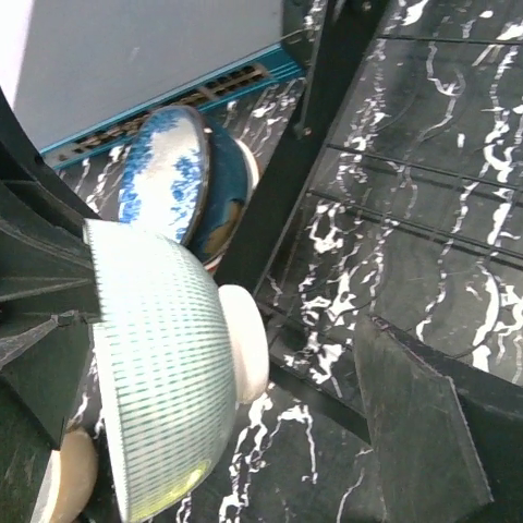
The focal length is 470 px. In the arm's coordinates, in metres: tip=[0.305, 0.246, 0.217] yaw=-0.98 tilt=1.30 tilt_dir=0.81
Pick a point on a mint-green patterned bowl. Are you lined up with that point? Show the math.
Mint-green patterned bowl: at (179, 331)
Where the gripper would land if it went straight down: (217, 322)
Gap right in the image ≈ -0.005 m
Gap up in the image ≈ -0.005 m
Image right, in the arm's axes = (cos(yaw), sin(yaw)) = (cos(-0.98), sin(-0.98)) = (0.557, -0.830)
Image up, in the arm's axes = (-sin(yaw), cos(yaw)) = (0.830, 0.557)
Move = gap right × image right + gap up × image up = -0.005 × (0.557, -0.830) + (-0.005) × (0.830, 0.557) = (-0.007, 0.001) m
New position = tip + move = (0.305, 0.246) + (-0.007, 0.001) = (0.298, 0.247) m
Distance to move = √((-0.007)² + 0.001²) = 0.007 m
Lined up (within 0.02 m)? 0.007 < 0.02, so yes
